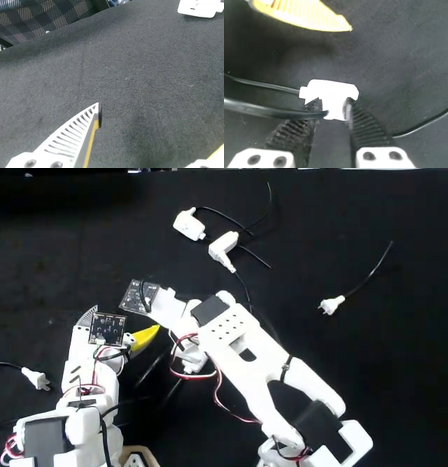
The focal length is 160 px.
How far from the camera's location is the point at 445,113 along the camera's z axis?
187 millimetres

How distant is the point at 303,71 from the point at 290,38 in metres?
0.034

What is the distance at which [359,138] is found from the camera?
0.294 feet

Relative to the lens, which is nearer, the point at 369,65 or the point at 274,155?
the point at 274,155

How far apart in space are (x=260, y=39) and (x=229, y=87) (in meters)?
0.060

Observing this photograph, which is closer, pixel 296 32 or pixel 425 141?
pixel 296 32

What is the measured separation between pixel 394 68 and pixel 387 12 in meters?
0.056

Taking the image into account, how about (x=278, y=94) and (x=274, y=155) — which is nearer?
(x=274, y=155)

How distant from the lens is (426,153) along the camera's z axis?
0.205 m

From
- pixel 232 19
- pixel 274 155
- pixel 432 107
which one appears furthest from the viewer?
pixel 432 107

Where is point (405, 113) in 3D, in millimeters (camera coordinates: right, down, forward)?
(83, 36, 185)

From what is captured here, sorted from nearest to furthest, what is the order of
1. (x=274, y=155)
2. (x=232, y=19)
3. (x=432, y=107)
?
1. (x=274, y=155)
2. (x=232, y=19)
3. (x=432, y=107)

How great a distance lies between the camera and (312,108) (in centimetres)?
12.1

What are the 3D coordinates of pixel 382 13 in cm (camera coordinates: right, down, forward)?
(4.6, -6.5, 15.1)

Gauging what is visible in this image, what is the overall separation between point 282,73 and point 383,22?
4.39 inches

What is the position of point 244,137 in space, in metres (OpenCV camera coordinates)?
(-0.102, 0.063, 0.181)

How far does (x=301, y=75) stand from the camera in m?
0.164

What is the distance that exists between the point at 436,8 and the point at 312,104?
148 millimetres

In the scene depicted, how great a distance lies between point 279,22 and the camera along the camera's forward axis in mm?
148

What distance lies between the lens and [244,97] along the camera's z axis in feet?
0.548

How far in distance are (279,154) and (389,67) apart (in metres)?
0.134

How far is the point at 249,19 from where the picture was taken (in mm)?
146

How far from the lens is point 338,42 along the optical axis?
15.7cm
